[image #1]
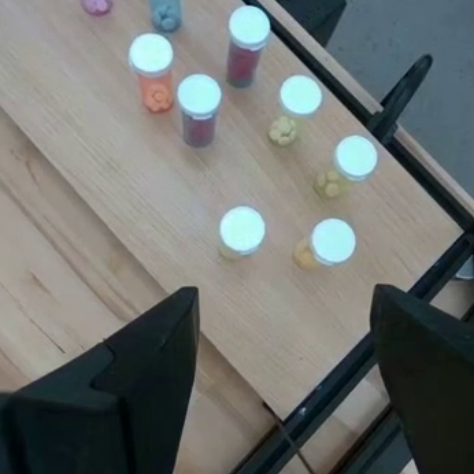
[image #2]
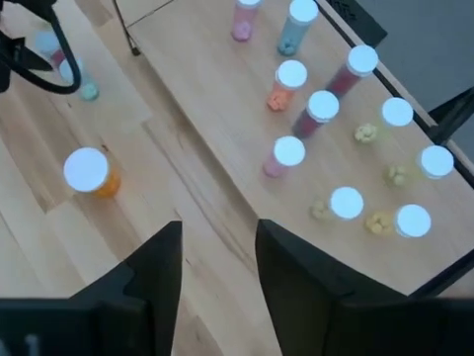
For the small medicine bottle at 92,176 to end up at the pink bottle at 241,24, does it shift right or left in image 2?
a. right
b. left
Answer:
a. right
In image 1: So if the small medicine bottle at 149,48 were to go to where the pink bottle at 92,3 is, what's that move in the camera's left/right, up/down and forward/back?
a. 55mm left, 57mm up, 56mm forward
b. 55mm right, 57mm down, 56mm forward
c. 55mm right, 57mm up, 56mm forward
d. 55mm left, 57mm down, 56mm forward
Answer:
a. 55mm left, 57mm up, 56mm forward
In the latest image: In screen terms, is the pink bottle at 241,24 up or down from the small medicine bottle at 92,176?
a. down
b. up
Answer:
b. up
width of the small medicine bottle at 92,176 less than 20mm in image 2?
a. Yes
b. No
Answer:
b. No
